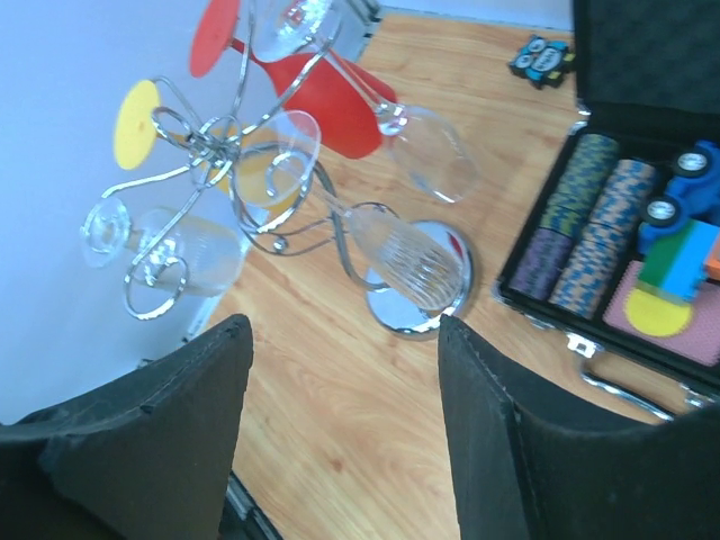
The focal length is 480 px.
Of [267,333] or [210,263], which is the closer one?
[210,263]

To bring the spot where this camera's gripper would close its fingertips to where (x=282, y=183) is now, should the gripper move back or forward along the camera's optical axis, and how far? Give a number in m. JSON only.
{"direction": "forward", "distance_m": 0.113}

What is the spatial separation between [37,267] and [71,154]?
6.59 inches

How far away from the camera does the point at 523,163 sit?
0.560 m

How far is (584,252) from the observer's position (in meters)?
0.448

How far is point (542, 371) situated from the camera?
480 mm

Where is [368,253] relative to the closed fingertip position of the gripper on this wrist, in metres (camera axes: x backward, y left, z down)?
(-0.199, -0.012, -0.029)

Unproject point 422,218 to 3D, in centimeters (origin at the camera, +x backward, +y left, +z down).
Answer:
(-61.6, -8.0, -6.5)

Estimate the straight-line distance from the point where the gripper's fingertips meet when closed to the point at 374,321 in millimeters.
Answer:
465

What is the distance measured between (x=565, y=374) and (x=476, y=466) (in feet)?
1.379

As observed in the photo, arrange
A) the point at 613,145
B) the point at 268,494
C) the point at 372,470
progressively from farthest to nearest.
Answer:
1. the point at 268,494
2. the point at 372,470
3. the point at 613,145

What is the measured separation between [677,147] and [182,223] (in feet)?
1.471

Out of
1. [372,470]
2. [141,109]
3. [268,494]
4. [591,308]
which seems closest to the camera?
[141,109]

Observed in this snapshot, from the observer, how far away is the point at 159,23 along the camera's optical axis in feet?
2.081

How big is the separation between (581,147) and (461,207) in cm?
15.2

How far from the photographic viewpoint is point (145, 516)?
78 mm

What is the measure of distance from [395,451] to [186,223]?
335mm

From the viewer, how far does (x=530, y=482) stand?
0.063m

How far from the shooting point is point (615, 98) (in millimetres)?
468

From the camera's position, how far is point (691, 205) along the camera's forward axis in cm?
39.2

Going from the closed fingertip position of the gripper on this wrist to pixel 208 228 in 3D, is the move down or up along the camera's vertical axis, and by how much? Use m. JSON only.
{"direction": "up", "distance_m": 0.053}

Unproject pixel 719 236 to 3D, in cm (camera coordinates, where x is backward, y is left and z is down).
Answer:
(-37.8, -28.4, -2.6)

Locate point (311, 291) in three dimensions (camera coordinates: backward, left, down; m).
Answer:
(-0.685, 0.069, 0.031)

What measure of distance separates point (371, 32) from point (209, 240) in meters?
0.577

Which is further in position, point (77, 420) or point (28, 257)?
point (28, 257)

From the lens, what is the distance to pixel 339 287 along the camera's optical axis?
2.162ft

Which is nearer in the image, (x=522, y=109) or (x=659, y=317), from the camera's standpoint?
(x=659, y=317)
